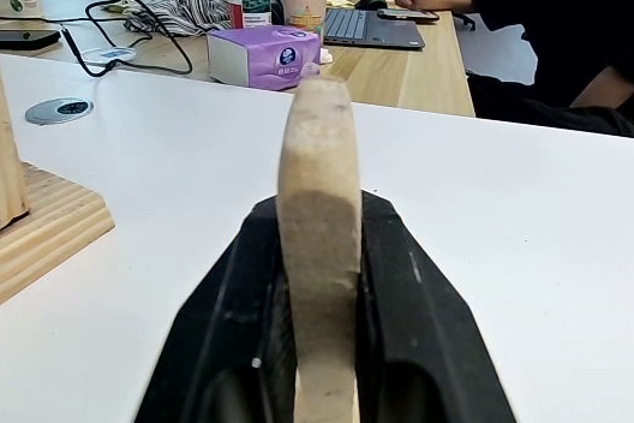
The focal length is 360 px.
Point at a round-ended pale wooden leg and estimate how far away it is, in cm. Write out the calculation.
Position in the image: (318, 183)
Opposite edges: (287, 272), (358, 272)
Size in pixels = 358 - 287 = 71 px
Real size: about 1.2 cm
Depth = focal length * real size / size in pixels = 360 * 1.2 / 71 = 6.1 cm
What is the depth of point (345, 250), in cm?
6.0
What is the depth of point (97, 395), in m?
0.143
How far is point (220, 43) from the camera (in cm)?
46.8
